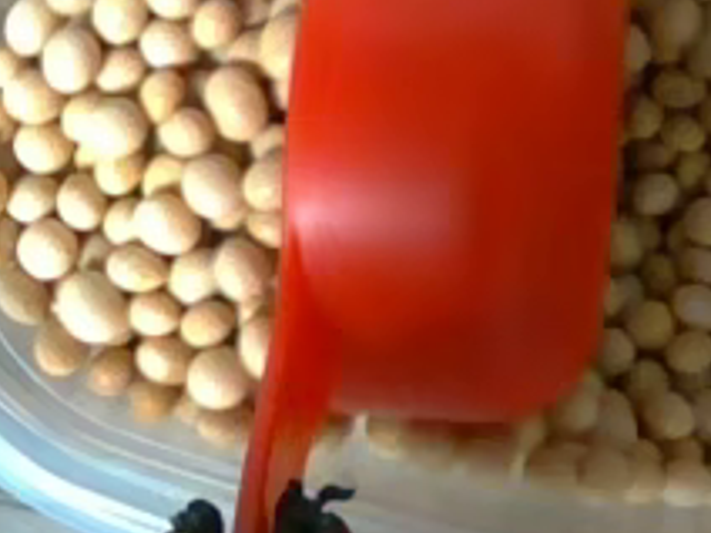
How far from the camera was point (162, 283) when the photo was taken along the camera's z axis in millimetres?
127

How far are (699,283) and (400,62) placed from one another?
0.178 ft

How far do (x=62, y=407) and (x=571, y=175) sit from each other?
0.060 meters

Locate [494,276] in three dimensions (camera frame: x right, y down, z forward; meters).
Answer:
(0.013, 0.001, 0.107)

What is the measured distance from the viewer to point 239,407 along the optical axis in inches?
5.02

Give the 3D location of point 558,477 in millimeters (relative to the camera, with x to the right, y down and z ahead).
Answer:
(24, 25, 134)

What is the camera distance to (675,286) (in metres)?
0.140

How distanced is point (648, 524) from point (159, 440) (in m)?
0.059

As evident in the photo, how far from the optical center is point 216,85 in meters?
0.126

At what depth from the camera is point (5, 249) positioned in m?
0.121

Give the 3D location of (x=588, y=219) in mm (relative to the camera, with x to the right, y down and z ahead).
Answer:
(23, -5, 111)

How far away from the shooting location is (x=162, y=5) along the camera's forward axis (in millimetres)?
124

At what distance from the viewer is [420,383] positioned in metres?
0.114

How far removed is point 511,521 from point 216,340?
40 millimetres

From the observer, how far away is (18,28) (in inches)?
4.79

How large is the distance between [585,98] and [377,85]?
0.068ft

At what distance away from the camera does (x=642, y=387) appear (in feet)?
0.461
